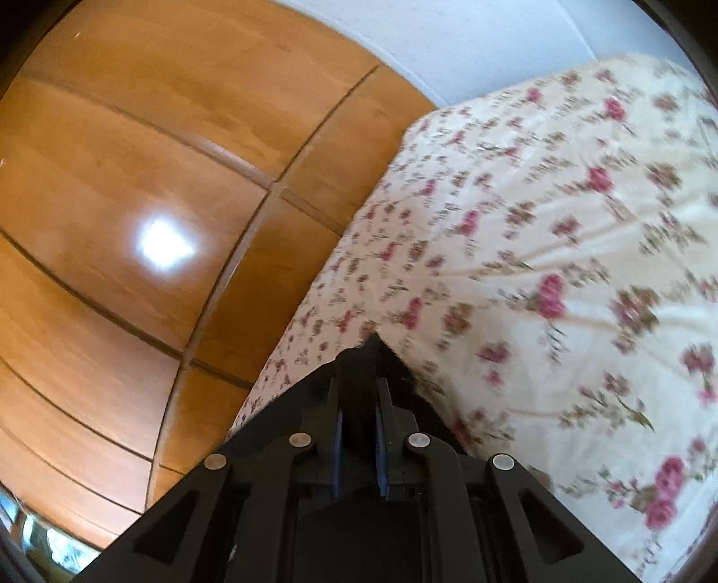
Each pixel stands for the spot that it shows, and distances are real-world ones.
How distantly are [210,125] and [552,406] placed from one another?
0.594 metres

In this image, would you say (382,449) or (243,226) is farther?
(243,226)

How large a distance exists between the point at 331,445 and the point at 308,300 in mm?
402

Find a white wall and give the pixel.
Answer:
(471, 35)

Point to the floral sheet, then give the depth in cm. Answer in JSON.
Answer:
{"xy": [560, 233], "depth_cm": 13.3}

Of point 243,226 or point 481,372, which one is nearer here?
point 481,372

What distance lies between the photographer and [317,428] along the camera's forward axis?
0.079 meters

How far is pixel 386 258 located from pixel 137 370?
57.3 cm

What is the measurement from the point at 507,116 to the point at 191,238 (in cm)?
52.9

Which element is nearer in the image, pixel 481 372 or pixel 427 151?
pixel 481 372

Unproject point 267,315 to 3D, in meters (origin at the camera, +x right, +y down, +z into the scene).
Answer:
(-0.176, 0.008, 0.527)

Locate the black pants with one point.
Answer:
(366, 358)

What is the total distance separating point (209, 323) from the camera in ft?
1.617

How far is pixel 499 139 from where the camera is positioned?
0.220m

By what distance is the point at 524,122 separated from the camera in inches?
7.60

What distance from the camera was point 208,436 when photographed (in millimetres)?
563

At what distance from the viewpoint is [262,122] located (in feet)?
1.325

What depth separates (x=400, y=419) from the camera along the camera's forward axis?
83 millimetres

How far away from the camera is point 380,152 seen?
0.495 metres

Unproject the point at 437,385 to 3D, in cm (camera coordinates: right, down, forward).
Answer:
(5.4, 4.9, 17.3)
